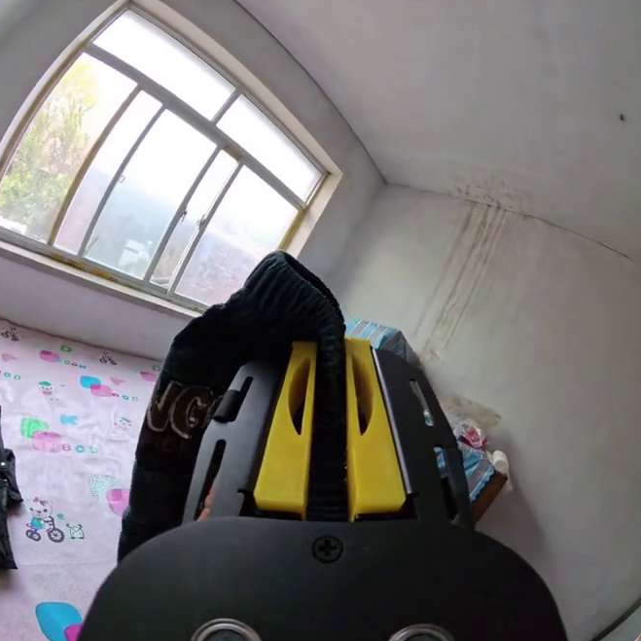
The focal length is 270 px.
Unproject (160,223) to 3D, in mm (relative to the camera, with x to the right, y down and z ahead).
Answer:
(-1023, -643, 1539)

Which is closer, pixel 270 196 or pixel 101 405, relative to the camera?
pixel 101 405

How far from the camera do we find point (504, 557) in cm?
3.7

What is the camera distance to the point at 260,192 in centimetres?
191.3

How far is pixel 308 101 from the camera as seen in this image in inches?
61.24

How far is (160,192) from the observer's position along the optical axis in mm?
1443

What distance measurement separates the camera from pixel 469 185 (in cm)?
179.9

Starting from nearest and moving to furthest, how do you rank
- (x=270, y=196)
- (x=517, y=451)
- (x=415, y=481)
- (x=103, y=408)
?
1. (x=415, y=481)
2. (x=103, y=408)
3. (x=517, y=451)
4. (x=270, y=196)

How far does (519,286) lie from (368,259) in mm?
1262

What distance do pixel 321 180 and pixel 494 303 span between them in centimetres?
169.0

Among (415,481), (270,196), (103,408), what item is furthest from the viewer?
(270,196)

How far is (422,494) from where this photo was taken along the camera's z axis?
0.191 ft

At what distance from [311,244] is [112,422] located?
186.6cm

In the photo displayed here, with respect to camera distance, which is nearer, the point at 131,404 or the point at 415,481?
the point at 415,481

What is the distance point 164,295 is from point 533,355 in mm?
2524

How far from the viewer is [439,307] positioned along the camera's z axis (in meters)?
1.910

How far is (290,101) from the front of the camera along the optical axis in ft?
4.821

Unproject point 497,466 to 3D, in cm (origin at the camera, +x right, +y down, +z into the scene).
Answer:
(85.0, 67.7, 101.8)

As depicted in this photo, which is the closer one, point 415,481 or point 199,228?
point 415,481

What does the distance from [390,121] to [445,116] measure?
17.25 inches

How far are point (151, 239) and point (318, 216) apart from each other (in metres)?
1.268

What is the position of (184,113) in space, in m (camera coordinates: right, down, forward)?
(-0.790, -1.231, 1.233)

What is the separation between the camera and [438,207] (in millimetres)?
2095
